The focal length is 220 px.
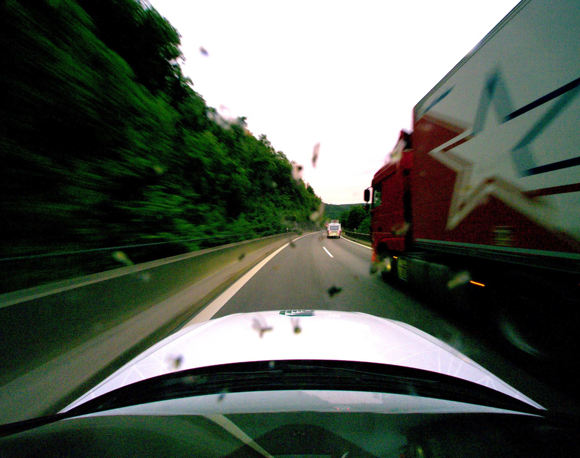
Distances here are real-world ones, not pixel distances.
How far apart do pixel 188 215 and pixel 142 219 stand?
825 centimetres

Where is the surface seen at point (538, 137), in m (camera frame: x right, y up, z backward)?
(2.43, 0.89, -2.15)

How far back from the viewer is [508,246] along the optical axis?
245 cm

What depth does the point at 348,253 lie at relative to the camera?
1357 centimetres

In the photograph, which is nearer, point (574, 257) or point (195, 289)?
point (574, 257)

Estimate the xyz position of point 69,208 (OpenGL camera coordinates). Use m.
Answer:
(-10.29, 0.86, -9.93)

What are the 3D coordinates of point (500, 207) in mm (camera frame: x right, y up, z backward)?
(2427, 239, -2550)

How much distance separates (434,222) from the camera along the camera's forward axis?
3.72m

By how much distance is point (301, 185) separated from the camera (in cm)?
6067

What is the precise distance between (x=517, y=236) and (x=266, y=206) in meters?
41.7

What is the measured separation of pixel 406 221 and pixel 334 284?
8.12 ft

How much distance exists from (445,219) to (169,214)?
1363 centimetres

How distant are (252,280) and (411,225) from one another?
4.41 m

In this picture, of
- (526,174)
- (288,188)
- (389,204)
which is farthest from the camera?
(288,188)

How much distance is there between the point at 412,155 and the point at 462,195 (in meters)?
1.82

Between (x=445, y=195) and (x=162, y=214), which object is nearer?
(x=445, y=195)

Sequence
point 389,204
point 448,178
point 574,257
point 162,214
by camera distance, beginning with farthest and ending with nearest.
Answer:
point 162,214 > point 389,204 > point 448,178 > point 574,257

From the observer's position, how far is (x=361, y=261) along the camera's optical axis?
400 inches

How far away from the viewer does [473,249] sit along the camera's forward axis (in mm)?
2964

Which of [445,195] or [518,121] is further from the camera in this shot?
[445,195]

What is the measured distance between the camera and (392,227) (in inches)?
218

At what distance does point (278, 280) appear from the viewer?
21.3ft

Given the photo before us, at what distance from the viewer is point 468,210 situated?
3.02 m
